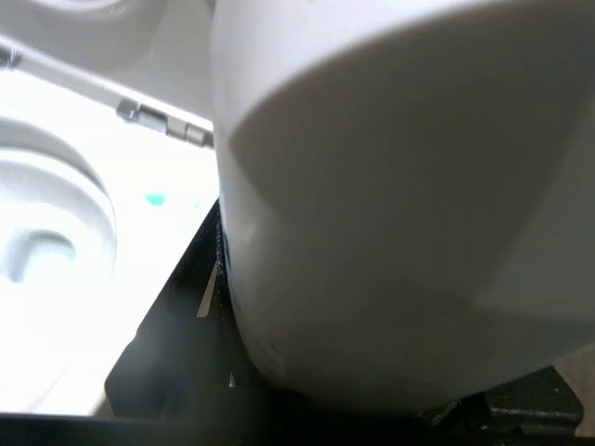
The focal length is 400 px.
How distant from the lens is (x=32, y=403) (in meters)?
0.420

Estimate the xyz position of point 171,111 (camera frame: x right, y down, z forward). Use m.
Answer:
(-0.122, -0.107, 0.376)

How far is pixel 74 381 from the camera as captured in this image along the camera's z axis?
0.336 meters

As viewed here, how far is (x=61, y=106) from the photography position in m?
0.403

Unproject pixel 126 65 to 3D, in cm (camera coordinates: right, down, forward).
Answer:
(-15.0, -13.8, 34.2)

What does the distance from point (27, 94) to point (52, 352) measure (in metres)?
0.297

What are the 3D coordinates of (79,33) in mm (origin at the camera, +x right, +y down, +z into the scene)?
(-182, -158, 322)

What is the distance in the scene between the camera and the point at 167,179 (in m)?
0.421

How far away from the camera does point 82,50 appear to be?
336mm

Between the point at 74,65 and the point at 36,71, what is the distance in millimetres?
51

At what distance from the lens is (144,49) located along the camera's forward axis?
0.327 m

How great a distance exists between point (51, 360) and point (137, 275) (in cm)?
19.2

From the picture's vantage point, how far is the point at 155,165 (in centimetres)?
42.3

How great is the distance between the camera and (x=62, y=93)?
388mm

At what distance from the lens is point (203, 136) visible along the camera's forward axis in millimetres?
395

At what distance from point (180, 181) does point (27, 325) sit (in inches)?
11.32
